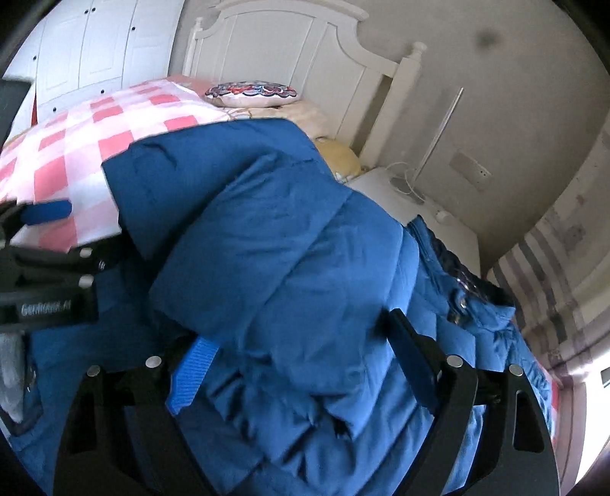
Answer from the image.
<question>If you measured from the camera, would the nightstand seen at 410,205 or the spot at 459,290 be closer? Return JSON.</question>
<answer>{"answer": "spot at 459,290"}</answer>
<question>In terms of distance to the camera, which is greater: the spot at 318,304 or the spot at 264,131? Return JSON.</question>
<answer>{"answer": "spot at 264,131"}</answer>
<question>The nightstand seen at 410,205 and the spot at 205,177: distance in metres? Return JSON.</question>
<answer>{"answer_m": 0.74}</answer>
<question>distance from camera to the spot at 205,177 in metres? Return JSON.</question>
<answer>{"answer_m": 0.13}</answer>
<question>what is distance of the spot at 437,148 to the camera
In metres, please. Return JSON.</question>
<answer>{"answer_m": 0.75}</answer>
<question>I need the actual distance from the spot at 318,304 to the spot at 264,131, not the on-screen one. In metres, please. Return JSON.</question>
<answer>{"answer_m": 0.14}</answer>
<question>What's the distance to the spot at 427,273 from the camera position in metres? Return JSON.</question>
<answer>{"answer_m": 0.23}</answer>
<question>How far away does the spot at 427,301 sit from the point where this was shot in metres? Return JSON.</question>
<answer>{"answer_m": 0.21}</answer>
